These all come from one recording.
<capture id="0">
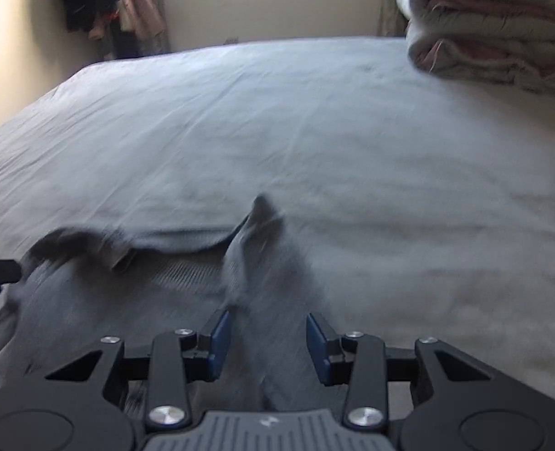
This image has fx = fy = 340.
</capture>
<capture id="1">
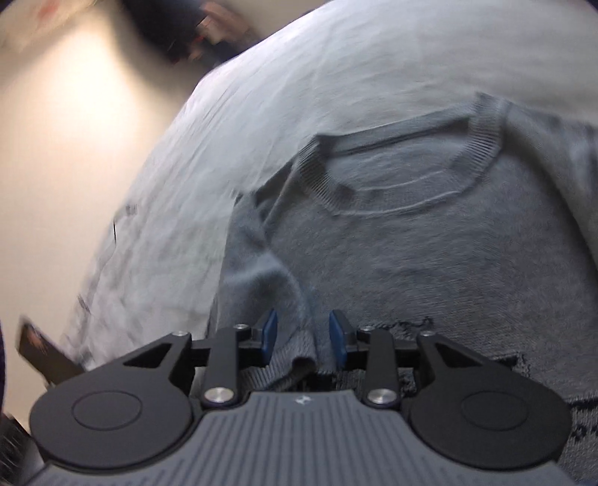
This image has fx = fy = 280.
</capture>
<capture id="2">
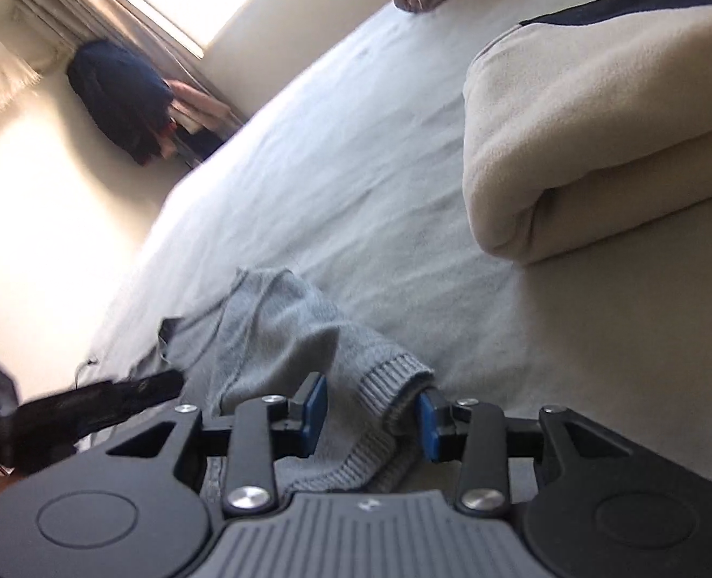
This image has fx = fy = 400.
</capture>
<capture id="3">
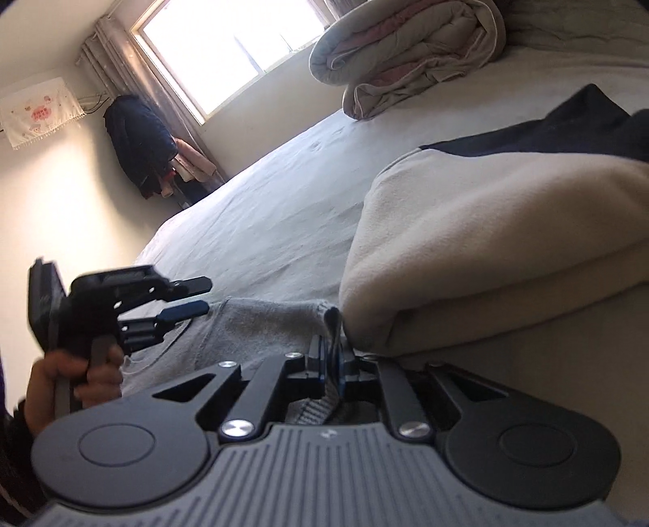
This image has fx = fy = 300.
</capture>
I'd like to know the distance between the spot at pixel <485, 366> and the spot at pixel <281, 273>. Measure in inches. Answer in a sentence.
Measured in 3D, the distance from the spot at pixel <485, 366> to the spot at pixel <281, 273> is 8.6 inches.
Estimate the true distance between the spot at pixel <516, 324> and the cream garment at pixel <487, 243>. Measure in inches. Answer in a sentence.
The cream garment at pixel <487, 243> lies at a distance from the spot at pixel <516, 324> of about 1.7 inches.
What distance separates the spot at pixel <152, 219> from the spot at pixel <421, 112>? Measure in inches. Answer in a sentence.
The vector from the spot at pixel <152, 219> to the spot at pixel <421, 112> has a length of 97.5 inches.
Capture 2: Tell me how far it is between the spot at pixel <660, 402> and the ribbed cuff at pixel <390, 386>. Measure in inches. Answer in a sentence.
As the crow flies, the spot at pixel <660, 402> to the ribbed cuff at pixel <390, 386> is 3.5 inches.
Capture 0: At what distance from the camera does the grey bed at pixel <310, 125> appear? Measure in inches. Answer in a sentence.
Along the camera's viewing axis, the grey bed at pixel <310, 125> is 18.7 inches out.
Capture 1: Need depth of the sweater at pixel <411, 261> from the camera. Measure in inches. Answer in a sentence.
The distance from the camera to the sweater at pixel <411, 261> is 6.1 inches.
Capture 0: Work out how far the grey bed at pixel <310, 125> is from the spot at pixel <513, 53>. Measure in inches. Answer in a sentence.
The spot at pixel <513, 53> lies at a distance from the grey bed at pixel <310, 125> of about 22.5 inches.
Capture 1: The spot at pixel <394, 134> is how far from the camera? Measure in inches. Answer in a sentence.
The spot at pixel <394, 134> appears at a camera distance of 8.4 inches.
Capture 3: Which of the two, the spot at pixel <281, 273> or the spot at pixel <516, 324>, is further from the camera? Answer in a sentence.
Between the spot at pixel <281, 273> and the spot at pixel <516, 324>, the greater distance from the camera belongs to the spot at pixel <281, 273>.
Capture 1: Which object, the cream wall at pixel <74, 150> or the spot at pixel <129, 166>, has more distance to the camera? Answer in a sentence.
Between the cream wall at pixel <74, 150> and the spot at pixel <129, 166>, the greater distance from the camera belongs to the spot at pixel <129, 166>.
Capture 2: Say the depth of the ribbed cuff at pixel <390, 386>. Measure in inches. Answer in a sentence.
The estimated depth of the ribbed cuff at pixel <390, 386> from the camera is 5.2 inches.
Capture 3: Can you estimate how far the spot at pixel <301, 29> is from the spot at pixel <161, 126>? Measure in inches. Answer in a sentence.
The spot at pixel <161, 126> and the spot at pixel <301, 29> are 52.4 inches apart.
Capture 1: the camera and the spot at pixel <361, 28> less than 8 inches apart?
nope
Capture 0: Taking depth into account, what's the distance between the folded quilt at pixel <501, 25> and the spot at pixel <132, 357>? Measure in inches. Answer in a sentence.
The real-world distance between the folded quilt at pixel <501, 25> and the spot at pixel <132, 357> is approximately 33.9 inches.
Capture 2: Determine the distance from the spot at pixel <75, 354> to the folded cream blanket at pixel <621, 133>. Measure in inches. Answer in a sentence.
distance from the spot at pixel <75, 354> to the folded cream blanket at pixel <621, 133> is roughly 85.0 inches
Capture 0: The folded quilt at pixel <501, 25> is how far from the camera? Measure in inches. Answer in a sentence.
The camera sees the folded quilt at pixel <501, 25> at a depth of 21.2 inches.
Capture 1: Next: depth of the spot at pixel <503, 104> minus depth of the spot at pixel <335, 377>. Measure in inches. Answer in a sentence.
The depth of the spot at pixel <503, 104> exceeds that of the spot at pixel <335, 377> by 1.0 inches.
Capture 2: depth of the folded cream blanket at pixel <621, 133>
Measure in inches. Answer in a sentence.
The z-distance from the camera to the folded cream blanket at pixel <621, 133> is 4.1 inches.
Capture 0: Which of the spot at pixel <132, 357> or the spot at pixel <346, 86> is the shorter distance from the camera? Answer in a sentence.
Of the spot at pixel <132, 357> and the spot at pixel <346, 86>, the shallower in depth is the spot at pixel <132, 357>.
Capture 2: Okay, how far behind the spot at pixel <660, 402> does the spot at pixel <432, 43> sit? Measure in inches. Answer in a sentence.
How much farther the spot at pixel <432, 43> is than the spot at pixel <660, 402> from the camera: 13.4 inches.
